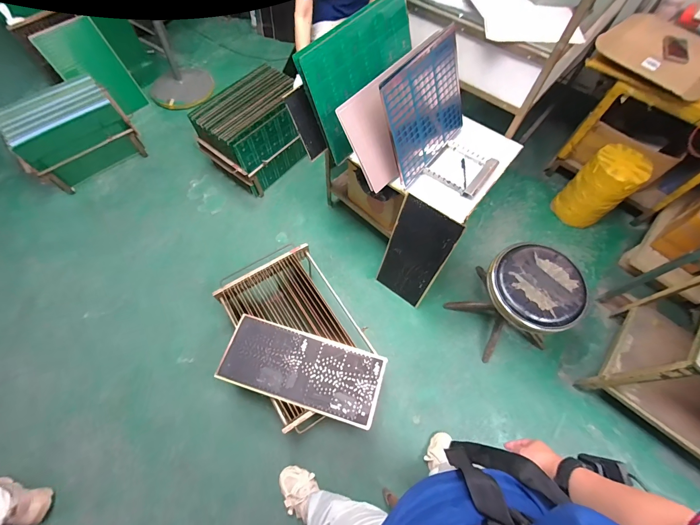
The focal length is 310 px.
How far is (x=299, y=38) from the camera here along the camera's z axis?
1.377 m

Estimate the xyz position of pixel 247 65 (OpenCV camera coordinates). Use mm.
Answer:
(-676, -1302, 2060)

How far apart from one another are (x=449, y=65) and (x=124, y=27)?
1835 millimetres

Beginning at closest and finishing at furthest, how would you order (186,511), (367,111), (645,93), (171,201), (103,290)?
(367,111)
(186,511)
(645,93)
(103,290)
(171,201)

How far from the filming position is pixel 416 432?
3.765 ft

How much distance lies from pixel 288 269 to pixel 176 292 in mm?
551

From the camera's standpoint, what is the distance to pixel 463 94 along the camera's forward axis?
3.757 ft

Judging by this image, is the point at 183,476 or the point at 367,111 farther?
the point at 183,476

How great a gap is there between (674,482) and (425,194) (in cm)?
131.0

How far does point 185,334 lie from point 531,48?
156.4 cm

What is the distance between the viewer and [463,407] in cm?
119.9

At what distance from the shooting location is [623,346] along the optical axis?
116.2cm

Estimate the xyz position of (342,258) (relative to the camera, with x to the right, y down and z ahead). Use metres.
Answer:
(-0.034, -0.020, 1.486)

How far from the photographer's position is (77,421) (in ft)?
3.733

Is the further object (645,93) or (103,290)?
(103,290)

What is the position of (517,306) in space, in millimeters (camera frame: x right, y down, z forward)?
(543, 144, 1009)

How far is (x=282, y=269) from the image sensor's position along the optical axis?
1.223 metres

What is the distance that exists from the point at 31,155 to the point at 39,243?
1.362ft

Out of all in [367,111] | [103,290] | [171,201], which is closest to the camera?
[367,111]

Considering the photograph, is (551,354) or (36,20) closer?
(551,354)

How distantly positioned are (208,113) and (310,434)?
4.578 feet

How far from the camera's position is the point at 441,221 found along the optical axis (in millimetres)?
1013

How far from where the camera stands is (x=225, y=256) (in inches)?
56.72
